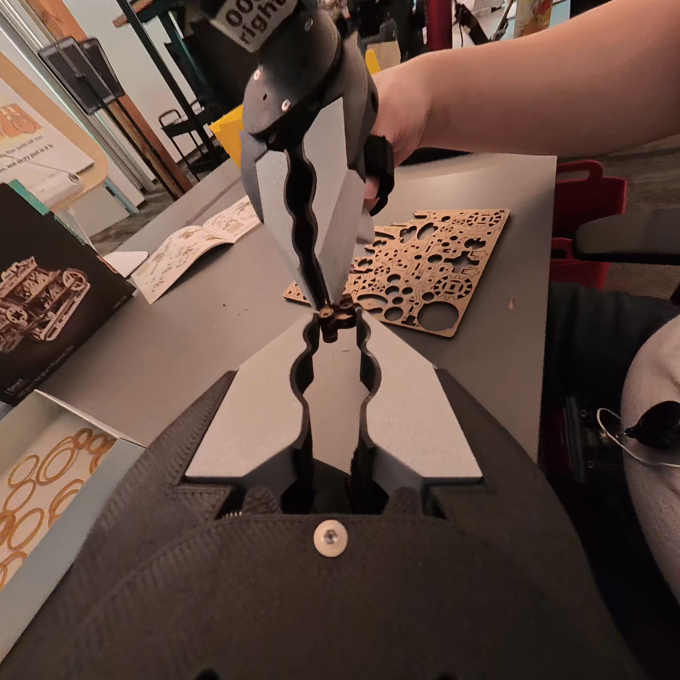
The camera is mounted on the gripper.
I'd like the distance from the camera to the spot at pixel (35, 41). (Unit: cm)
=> 300.5 centimeters
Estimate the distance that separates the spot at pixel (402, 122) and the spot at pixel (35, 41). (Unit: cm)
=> 524.2 centimeters
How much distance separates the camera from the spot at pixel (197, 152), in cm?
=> 473.0 centimeters
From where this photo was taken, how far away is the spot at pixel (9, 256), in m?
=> 0.319 meters
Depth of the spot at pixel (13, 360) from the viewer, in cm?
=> 33.3 centimeters
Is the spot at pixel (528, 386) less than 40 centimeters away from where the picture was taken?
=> yep
